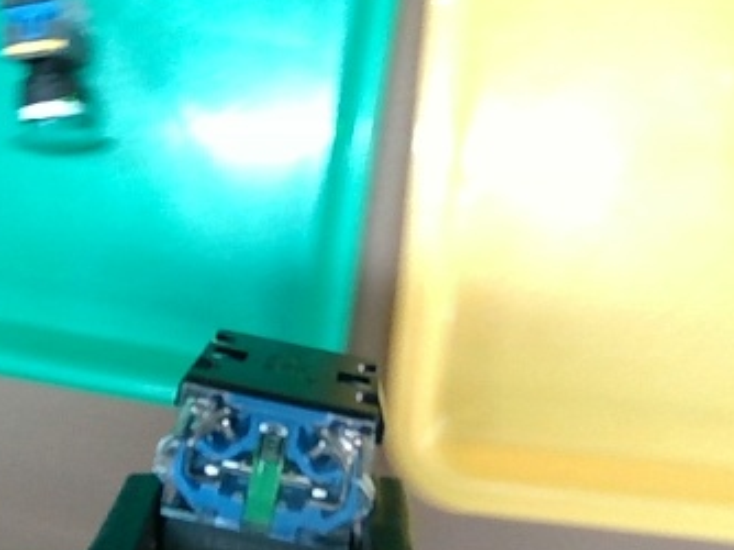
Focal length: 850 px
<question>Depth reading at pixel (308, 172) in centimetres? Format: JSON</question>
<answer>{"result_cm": 39.1}</answer>
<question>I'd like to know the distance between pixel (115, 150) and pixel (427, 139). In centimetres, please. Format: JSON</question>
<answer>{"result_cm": 14.6}</answer>
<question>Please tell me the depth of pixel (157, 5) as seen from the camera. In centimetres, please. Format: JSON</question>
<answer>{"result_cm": 38.5}</answer>
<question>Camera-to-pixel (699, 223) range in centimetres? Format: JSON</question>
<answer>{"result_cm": 39.3}</answer>
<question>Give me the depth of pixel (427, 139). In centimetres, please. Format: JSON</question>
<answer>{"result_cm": 36.5}</answer>
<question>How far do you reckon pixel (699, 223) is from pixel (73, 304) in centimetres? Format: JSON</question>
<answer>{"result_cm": 29.2}</answer>
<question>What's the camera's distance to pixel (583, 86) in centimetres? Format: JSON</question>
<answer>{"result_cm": 38.7}</answer>
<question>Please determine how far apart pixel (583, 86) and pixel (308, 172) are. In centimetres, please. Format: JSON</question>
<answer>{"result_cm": 13.1}</answer>
